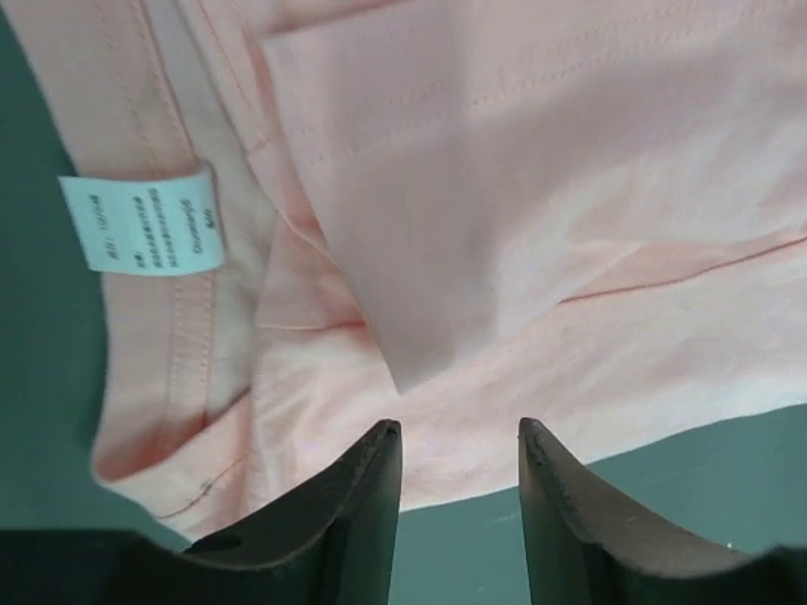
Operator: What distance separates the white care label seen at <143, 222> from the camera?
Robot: 5.6 inches.
